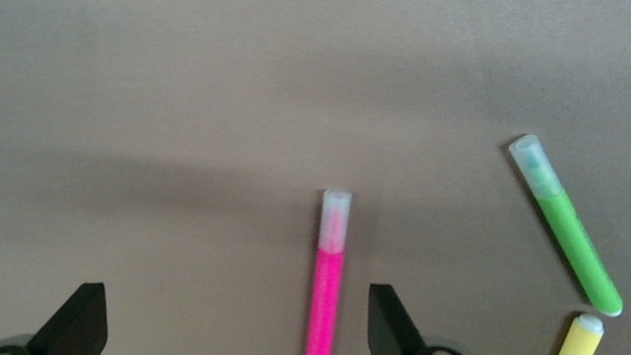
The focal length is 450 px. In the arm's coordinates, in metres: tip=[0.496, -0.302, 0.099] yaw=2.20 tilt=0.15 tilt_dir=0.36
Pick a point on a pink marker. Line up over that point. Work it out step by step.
Pink marker: pixel (335, 210)
Where the gripper would land: (256, 204)
Error right in the picture ~ 0.047 m
Error up in the picture ~ -0.001 m
Picture right, in the arm's axes = (cos(yaw), sin(yaw)) = (cos(2.20), sin(2.20)) = (-0.589, 0.808)
Picture up, in the arm's axes = (-sin(yaw), cos(yaw)) = (-0.808, -0.589)
Move = error right * picture right + error up * picture up = 0.047 * (-0.589, 0.808) + (-0.001) * (-0.808, -0.589) = (-0.027, 0.039) m
Target = tip + move = (0.496, -0.302) + (-0.027, 0.039) = (0.469, -0.263) m
Distance to move = sqrt((-0.027)**2 + 0.039**2) = 0.047 m
Already lined up (within 0.02 m)? 0.047 >= 0.02, so no
